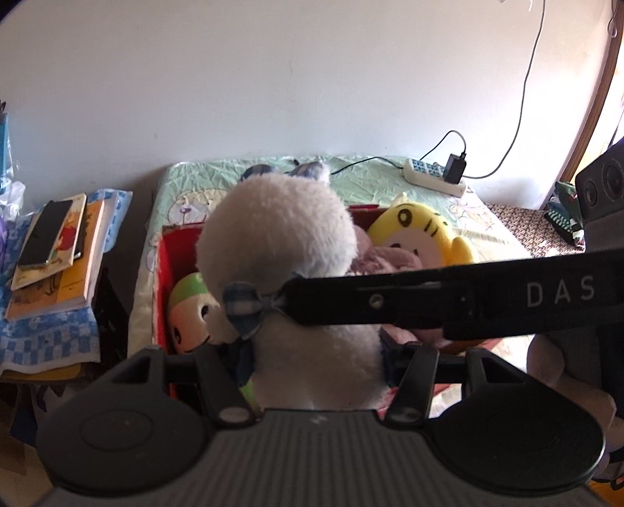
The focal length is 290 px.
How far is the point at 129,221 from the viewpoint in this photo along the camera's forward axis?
62.7 cm

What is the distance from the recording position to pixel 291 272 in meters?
0.108

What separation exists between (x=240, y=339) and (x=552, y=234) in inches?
51.08

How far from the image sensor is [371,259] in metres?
0.246

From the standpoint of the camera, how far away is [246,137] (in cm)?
60.3

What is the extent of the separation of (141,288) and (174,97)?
0.408 meters

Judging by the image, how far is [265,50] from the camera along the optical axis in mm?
475

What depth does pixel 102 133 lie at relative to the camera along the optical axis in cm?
45.7

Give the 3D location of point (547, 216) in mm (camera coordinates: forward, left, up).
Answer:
(1021, -1023, 196)

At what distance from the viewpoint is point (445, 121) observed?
2.385 feet

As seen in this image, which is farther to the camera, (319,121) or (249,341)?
(319,121)

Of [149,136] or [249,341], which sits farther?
[149,136]

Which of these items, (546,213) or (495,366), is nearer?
(495,366)

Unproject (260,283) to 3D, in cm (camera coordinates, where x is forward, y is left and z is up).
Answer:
(10.8, 2.3, -0.9)

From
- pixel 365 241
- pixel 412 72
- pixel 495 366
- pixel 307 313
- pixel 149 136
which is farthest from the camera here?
pixel 412 72

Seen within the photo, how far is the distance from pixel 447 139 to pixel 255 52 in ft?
1.982

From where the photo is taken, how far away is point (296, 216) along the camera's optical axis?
0.109 m

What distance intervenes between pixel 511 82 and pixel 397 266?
909 millimetres

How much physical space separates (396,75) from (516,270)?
71.7 centimetres

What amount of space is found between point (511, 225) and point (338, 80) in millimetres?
785

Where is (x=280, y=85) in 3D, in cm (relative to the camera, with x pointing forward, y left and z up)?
(54.2, 9.1, 37.4)

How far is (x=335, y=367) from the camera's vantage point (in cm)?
10.7

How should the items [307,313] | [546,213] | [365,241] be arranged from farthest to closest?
1. [546,213]
2. [365,241]
3. [307,313]
